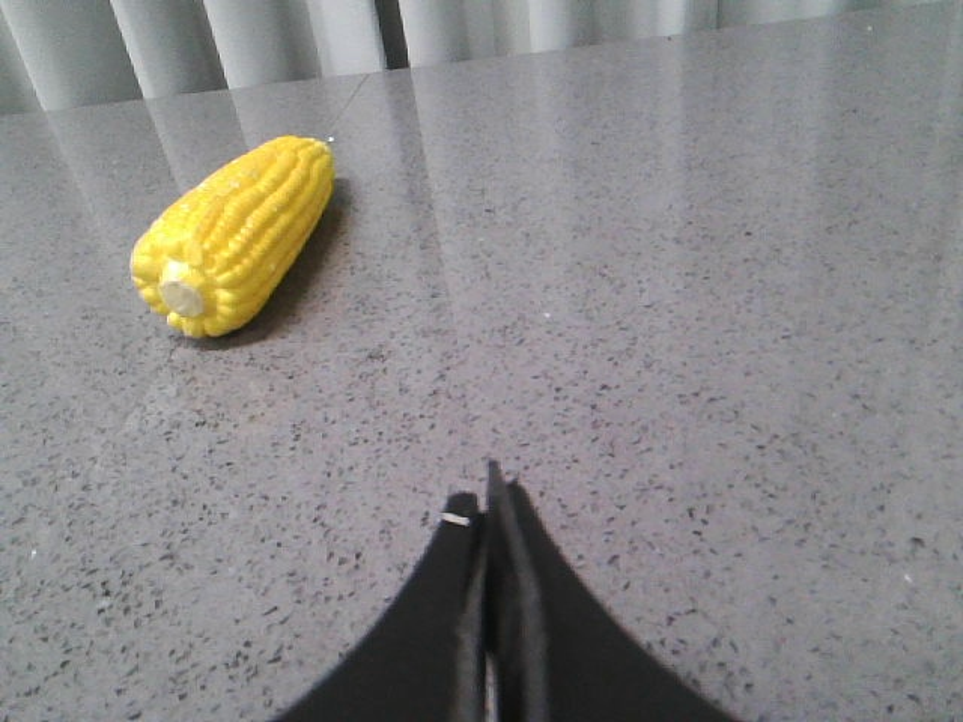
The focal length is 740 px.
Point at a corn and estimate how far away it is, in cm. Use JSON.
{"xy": [233, 235], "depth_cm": 28.7}
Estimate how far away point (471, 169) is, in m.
0.436
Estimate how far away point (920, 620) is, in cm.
15.9
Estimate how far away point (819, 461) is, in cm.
20.2
